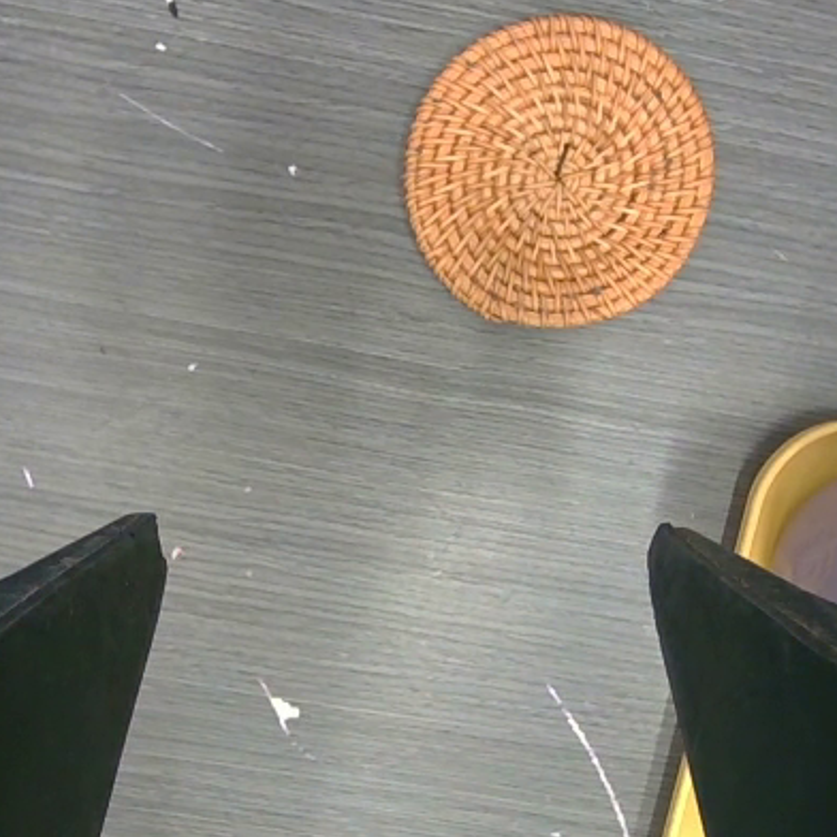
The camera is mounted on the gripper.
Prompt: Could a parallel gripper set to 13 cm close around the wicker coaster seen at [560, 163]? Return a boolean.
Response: true

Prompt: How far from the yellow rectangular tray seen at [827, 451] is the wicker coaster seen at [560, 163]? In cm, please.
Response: 13.1 cm or so.

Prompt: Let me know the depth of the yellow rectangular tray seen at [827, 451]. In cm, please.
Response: Around 27.9 cm.

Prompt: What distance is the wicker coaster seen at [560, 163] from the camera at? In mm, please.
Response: 266 mm, roughly.

